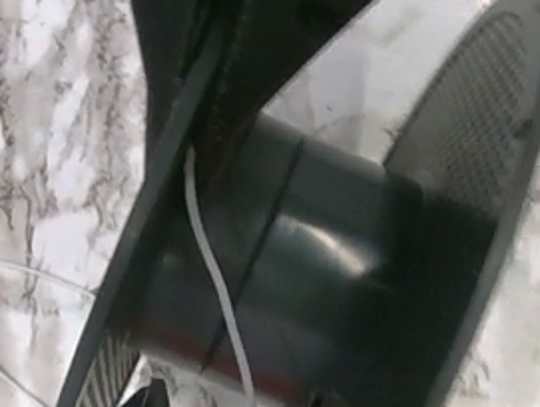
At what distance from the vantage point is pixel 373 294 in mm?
207

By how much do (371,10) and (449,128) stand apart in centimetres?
16.8

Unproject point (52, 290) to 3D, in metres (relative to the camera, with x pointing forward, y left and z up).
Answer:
(0.344, 0.096, -0.039)

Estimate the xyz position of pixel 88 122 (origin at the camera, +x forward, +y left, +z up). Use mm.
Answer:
(355, 81, 35)

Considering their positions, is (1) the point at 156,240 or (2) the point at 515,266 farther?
(2) the point at 515,266

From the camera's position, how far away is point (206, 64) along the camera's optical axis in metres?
0.144

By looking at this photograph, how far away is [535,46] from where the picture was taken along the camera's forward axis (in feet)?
0.561

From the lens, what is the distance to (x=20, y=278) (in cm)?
34.4

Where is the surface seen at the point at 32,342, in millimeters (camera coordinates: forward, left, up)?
(341, 105, -61)

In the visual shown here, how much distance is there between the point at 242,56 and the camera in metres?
0.138

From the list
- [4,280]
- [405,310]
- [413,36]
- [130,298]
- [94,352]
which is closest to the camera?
[94,352]

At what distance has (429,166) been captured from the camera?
22.0cm

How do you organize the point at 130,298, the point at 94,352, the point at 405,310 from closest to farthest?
the point at 94,352 < the point at 130,298 < the point at 405,310

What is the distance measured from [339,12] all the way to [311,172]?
3.82 inches

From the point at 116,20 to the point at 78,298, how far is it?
0.409 ft

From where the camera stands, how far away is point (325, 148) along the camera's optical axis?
0.223 metres

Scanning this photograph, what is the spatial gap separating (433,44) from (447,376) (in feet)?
0.820

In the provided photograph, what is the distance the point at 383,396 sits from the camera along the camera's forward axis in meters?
0.180

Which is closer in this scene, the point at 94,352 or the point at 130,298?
the point at 94,352

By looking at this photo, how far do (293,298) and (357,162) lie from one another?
44mm

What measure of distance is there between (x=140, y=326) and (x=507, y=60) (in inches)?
4.45

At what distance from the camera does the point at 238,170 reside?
20.9cm

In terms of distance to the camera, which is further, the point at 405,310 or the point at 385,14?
the point at 385,14
